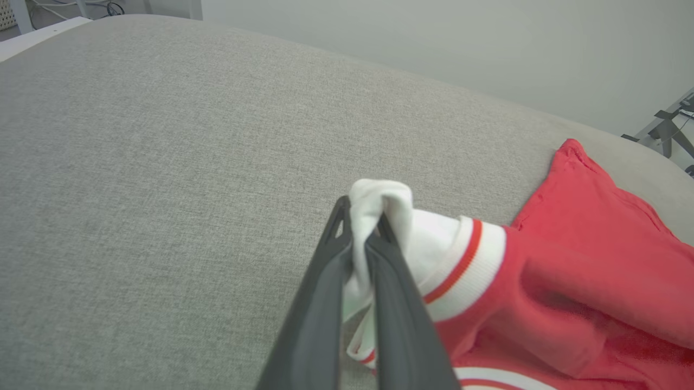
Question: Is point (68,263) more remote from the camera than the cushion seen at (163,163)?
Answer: no

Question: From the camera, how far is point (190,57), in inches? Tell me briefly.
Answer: From the viewpoint of this photo, point (190,57) is 10.9 in away.

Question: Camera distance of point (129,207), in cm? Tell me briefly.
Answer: In this image, the depth of point (129,207) is roughly 15.8 cm.

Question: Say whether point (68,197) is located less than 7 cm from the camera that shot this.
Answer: no

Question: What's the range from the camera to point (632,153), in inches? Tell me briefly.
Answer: In camera coordinates, point (632,153) has a depth of 16.7 in.

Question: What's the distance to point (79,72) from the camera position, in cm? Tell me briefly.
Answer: The range from the camera to point (79,72) is 23.1 cm.

